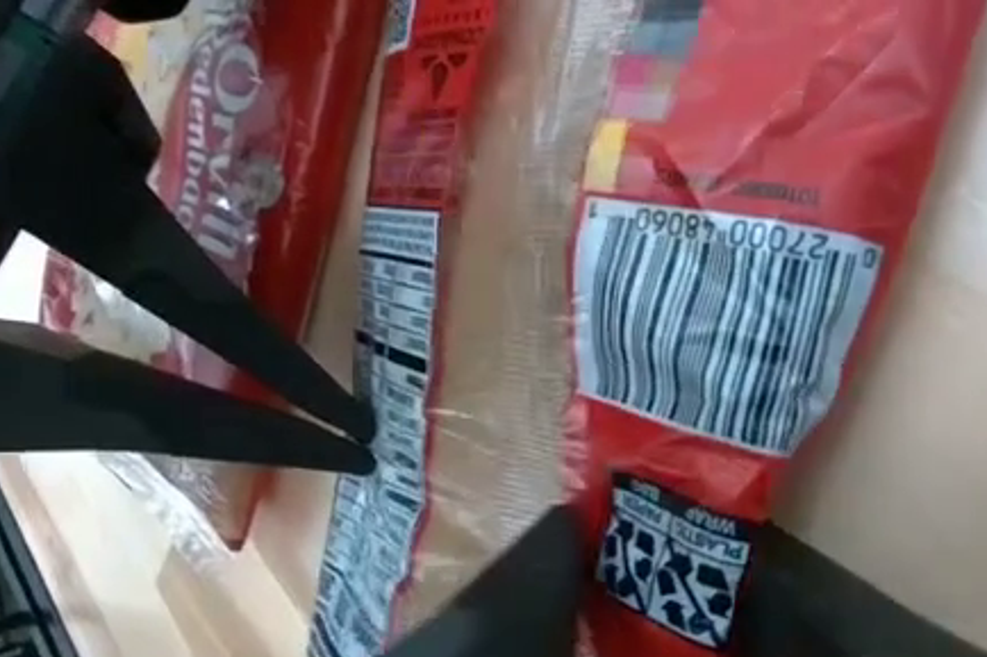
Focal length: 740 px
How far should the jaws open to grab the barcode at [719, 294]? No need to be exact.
34 mm.

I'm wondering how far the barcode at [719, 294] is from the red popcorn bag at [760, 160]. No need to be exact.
15 mm.

